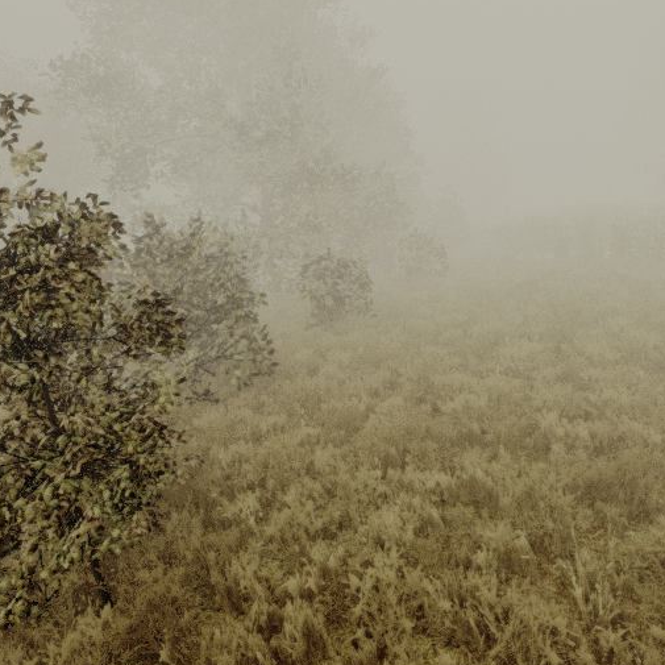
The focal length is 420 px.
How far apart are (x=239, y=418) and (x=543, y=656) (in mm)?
5195

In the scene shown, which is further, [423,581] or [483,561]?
[483,561]

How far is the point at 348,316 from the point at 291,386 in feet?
22.0

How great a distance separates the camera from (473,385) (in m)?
6.47

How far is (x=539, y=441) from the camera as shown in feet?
18.4

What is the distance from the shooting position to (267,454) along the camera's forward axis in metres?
5.78

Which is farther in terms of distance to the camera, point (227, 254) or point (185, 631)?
point (227, 254)

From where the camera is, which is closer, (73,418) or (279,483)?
(73,418)

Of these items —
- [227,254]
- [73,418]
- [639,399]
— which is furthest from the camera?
[227,254]

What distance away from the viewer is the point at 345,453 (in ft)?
18.8

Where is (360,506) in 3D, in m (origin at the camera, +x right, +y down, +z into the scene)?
(0.28, 1.80, 4.59)

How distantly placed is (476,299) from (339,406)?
7.53 meters

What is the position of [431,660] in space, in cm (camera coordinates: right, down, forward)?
(71, 240, 334)

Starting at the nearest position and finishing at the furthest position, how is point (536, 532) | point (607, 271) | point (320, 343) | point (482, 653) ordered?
point (482, 653)
point (536, 532)
point (320, 343)
point (607, 271)

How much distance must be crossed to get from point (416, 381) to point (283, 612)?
5174 millimetres

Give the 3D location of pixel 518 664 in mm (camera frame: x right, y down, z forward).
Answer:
(1239, 2218, 3088)

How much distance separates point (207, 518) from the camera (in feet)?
16.2

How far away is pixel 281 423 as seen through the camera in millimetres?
6819

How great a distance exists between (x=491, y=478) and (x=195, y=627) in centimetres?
330

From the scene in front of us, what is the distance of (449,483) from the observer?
16.2ft

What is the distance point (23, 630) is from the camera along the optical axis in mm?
3893

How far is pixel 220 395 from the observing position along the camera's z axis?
8154 millimetres
